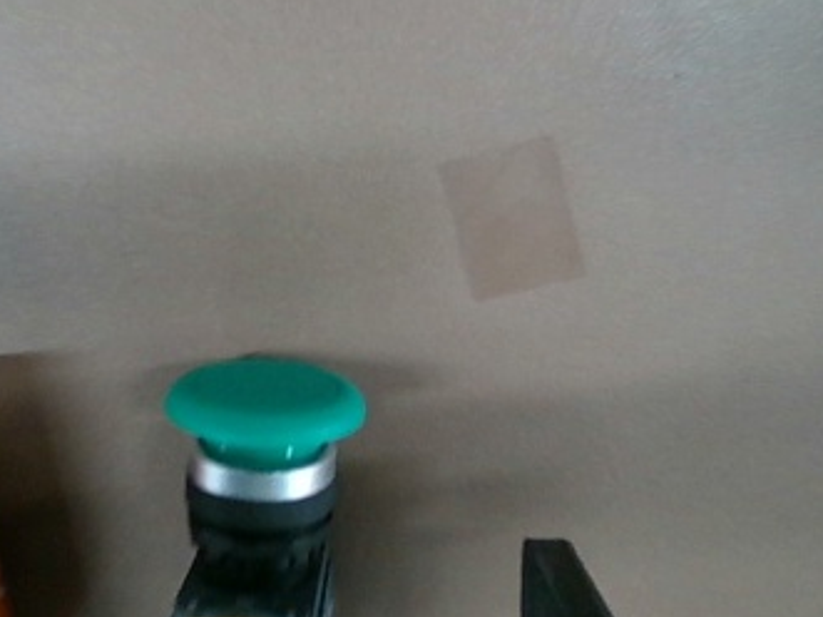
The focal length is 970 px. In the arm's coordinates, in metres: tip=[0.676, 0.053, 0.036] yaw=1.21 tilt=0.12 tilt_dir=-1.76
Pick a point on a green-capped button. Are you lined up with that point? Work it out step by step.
Green-capped button: at (259, 441)
Spot straight below the gripper: (257, 528)
Gap right in the image ≈ 0.000 m
Gap up in the image ≈ 0.016 m
Image right, in the arm's axes = (cos(yaw), sin(yaw)) = (cos(1.21), sin(1.21)) = (0.353, 0.936)
Image up, in the arm's axes = (-sin(yaw), cos(yaw)) = (-0.936, 0.353)
Move = gap right * image right + gap up * image up = 0.000 * (0.353, 0.936) + 0.016 * (-0.936, 0.353) = (-0.015, 0.006) m
Goal = tip + move = (0.676, 0.053) + (-0.015, 0.006) = (0.661, 0.059) m
Length of the move = sqrt((-0.015)^2 + 0.006^2) = 0.016 m
Lined up (within 0.02 m)? 0.016 < 0.02, so yes
